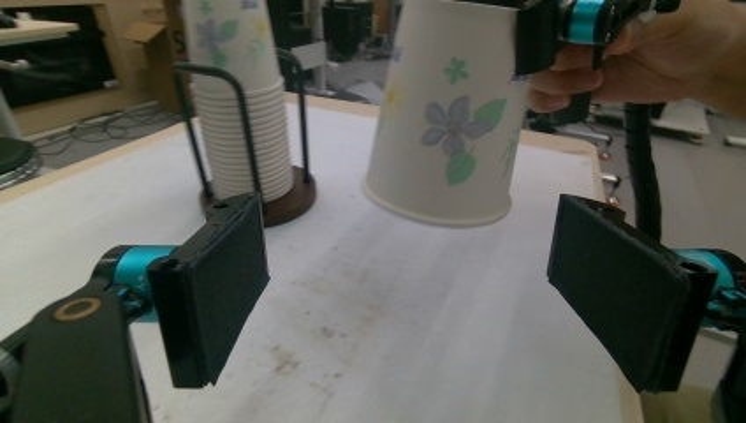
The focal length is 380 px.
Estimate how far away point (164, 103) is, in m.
2.588
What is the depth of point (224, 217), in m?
0.086
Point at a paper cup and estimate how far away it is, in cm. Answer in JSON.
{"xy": [454, 106], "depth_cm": 14.1}
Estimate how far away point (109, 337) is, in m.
0.054
